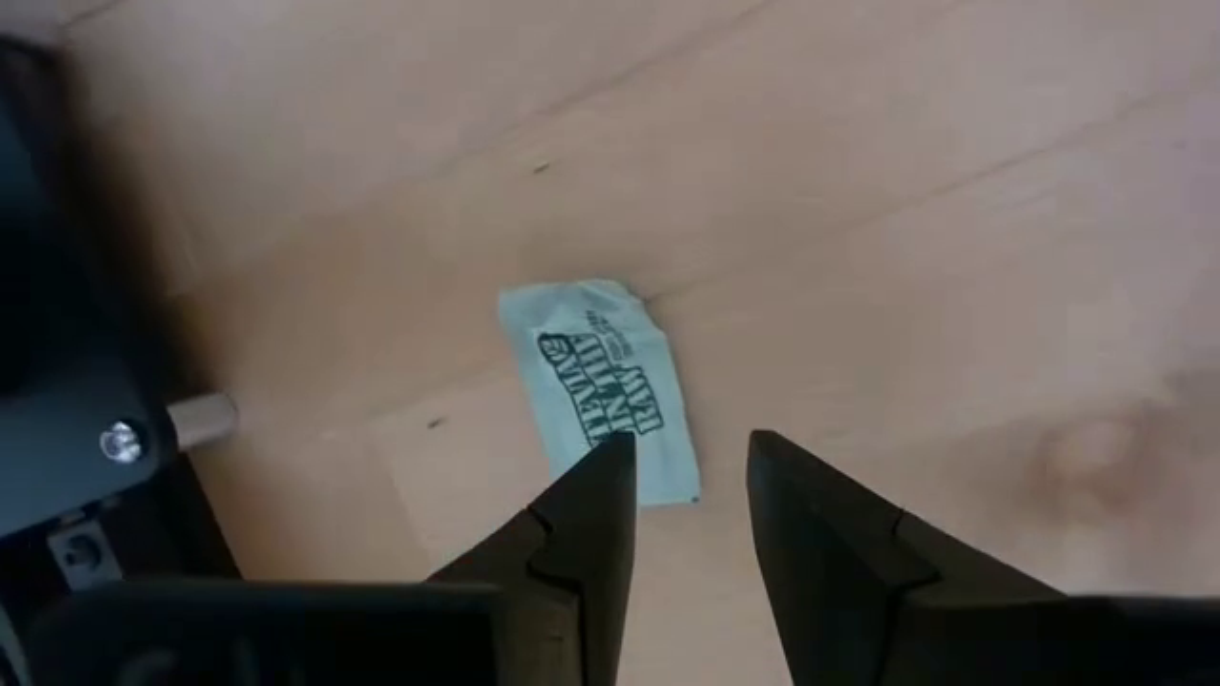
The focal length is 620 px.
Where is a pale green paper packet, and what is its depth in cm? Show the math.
Position in the image: (591, 345)
Edge pixels: (535, 414), (675, 375)
Size in the image = √((675 - 535)² + (414 - 375)²) = 145 px
True size ≈ 3.5 cm
Depth = focal length × true size / size in the image = 620 × 3.5 / 145 = 15.0 cm
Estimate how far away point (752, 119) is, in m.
0.13
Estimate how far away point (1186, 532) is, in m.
0.13
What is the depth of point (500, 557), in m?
0.06
